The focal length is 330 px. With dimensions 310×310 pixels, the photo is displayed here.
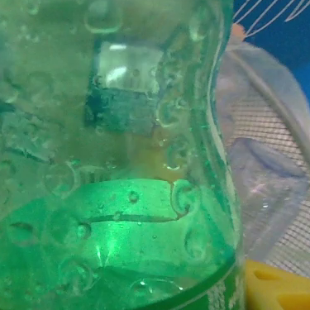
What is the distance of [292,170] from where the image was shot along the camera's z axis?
0.619 ft

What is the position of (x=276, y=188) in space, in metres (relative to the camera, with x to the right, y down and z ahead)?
(0.070, 0.020, 0.195)

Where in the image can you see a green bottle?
(96, 149)

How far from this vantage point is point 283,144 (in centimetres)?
19.2

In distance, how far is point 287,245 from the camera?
186 millimetres

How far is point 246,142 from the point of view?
0.208 meters

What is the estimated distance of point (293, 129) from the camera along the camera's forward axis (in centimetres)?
18.9

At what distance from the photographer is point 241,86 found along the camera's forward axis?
20.3cm

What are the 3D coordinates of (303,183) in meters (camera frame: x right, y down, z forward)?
(0.080, 0.015, 0.185)

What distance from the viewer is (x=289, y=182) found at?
18.9cm

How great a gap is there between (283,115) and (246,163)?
0.036 m

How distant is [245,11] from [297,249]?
219mm

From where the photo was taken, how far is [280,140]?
19.4 centimetres

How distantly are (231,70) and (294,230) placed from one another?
99 millimetres
